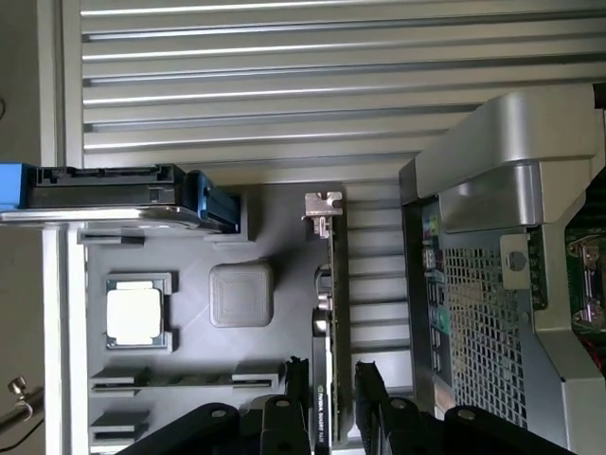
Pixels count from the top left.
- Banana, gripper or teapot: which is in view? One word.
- Gripper
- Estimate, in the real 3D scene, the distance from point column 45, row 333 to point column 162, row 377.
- Approx. 109 mm.
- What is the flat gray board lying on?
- A ridged metal surface
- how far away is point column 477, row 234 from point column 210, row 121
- Approx. 235 mm.
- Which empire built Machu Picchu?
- Machu Picchu was built by the Inca Empire.
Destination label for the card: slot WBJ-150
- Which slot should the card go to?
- Slot WBJ-150
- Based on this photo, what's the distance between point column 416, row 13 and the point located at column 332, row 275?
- Approx. 256 mm.
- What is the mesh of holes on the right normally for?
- It normally lets air pass through to cool the parts inside.
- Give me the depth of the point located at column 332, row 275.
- Approx. 233 mm.
